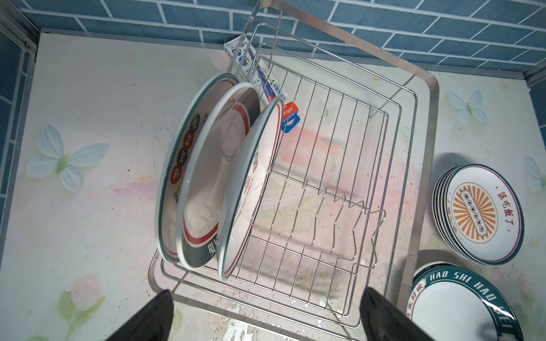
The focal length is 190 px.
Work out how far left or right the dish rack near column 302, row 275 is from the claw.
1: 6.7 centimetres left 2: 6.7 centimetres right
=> 2
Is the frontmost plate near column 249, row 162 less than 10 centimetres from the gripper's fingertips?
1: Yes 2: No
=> 1
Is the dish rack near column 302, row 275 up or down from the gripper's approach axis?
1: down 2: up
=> 1
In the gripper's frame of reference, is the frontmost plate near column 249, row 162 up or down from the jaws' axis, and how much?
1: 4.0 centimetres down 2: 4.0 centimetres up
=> 2
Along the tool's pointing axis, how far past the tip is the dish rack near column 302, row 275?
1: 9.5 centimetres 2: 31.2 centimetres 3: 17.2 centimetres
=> 3
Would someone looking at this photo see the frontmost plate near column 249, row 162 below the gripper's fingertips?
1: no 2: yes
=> 1
